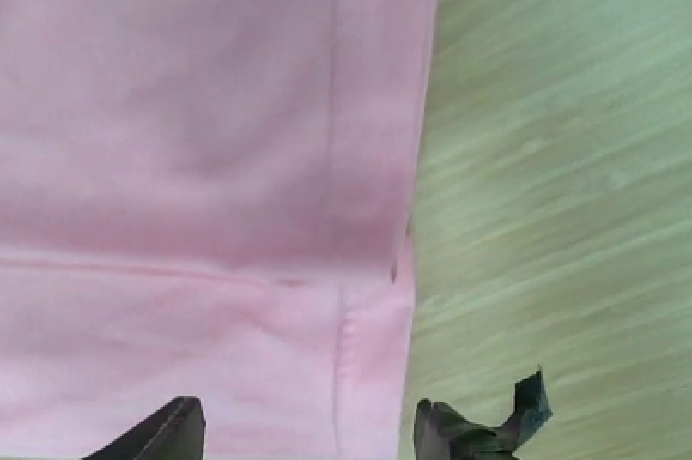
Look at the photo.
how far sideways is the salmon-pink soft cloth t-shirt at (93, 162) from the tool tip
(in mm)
65 mm to the left
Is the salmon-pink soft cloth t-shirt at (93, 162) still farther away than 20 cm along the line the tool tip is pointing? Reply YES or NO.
NO
